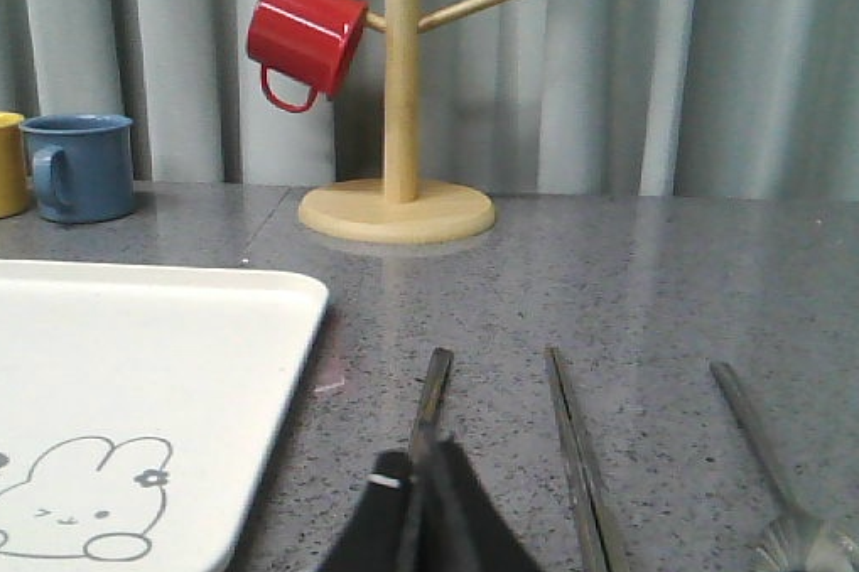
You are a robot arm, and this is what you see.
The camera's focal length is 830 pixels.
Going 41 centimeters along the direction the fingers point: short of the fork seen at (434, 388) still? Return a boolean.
false

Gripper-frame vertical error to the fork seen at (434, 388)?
10.0 centimeters down

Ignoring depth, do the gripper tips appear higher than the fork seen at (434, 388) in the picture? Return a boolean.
false

